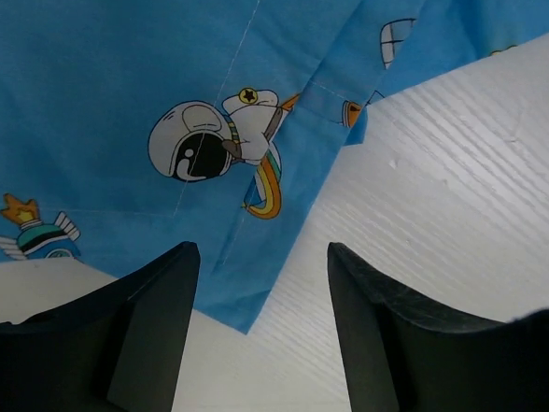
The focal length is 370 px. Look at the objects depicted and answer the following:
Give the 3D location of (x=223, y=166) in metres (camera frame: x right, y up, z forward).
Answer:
(-0.022, 0.017, 0.156)

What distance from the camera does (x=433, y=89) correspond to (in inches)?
5.94

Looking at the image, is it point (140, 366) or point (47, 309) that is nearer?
point (140, 366)

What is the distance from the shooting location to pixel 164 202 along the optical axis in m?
0.163

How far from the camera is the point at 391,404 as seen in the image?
7.0cm

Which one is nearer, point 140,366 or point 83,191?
point 140,366

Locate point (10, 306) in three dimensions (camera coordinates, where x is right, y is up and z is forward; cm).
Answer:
(-14.0, -5.3, 19.1)

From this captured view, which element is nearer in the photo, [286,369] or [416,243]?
[416,243]

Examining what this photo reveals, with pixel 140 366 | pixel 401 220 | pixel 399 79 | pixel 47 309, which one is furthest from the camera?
pixel 47 309

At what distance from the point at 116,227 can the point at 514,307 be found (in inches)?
7.73

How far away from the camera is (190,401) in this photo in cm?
20.6

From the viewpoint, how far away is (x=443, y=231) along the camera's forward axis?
0.169 m

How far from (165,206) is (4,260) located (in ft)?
0.287

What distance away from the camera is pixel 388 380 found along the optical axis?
69 mm

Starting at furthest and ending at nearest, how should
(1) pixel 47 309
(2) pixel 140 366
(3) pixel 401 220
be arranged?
(1) pixel 47 309 > (3) pixel 401 220 > (2) pixel 140 366

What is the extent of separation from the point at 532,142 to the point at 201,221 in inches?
5.85

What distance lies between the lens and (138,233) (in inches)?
6.65

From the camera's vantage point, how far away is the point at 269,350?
19.3cm

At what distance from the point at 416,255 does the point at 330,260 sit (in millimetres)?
58

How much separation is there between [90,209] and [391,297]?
135 millimetres

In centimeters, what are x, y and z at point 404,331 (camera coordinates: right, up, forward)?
(2.2, -2.1, 6.1)

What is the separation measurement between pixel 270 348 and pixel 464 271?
4.14 inches

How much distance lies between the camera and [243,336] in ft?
0.627
